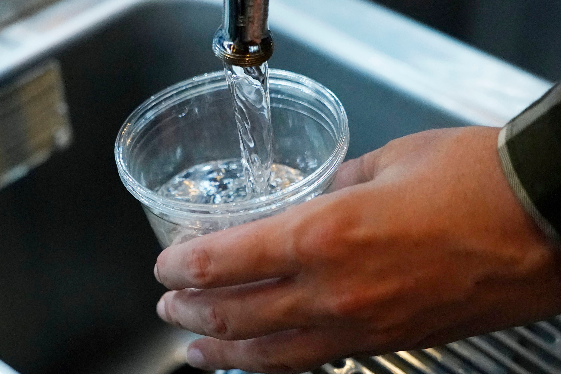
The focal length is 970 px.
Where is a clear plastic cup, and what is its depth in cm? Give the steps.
Pixel: (216, 138)
Endpoints: (118, 170), (347, 123)
Size in the image = √((347 - 118)² + (170 - 123)²) = 234 px
Real size ≈ 12.2 cm
Distance from the camera = focal length × real size / size in the image = 970 × 12.2 / 234 = 50.6 cm
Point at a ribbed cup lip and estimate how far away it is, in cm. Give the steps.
Pixel: (230, 207)
Endpoints: (116, 160), (346, 134)
Size in the image = √((346 - 116)² + (160 - 134)²) = 231 px
Real size ≈ 10.8 cm
Distance from the camera = focal length × real size / size in the image = 970 × 10.8 / 231 = 45.4 cm
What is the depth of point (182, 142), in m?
0.527
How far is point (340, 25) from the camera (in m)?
0.612
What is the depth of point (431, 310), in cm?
41.8
